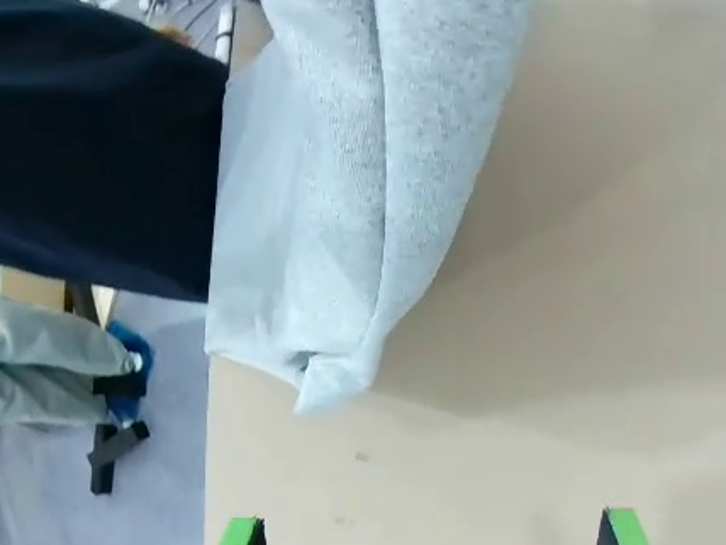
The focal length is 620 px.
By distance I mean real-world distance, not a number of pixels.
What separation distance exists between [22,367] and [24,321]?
0.248 m

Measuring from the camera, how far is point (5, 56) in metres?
0.461

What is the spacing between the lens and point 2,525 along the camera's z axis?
8.957 feet

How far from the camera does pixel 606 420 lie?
36.3cm

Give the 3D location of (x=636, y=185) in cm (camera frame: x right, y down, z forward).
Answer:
(17.8, -5.9, 37.1)

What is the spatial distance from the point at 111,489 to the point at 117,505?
0.223 ft

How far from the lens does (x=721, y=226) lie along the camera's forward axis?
33.5cm

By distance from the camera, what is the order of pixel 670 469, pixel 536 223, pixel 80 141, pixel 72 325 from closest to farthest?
1. pixel 670 469
2. pixel 536 223
3. pixel 80 141
4. pixel 72 325

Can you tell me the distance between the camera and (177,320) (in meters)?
1.991

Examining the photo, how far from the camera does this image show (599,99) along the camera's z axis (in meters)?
0.392

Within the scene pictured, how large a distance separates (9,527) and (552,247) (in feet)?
10.830

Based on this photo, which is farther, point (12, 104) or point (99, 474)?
point (99, 474)

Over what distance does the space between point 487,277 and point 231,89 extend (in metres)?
0.356

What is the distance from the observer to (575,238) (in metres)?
0.392

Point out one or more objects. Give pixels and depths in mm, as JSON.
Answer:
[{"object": "table", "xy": [599, 338], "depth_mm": 373}]

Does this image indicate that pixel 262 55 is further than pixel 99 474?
No

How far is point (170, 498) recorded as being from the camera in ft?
6.244

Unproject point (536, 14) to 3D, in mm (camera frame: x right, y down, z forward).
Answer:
(133, -197, 428)
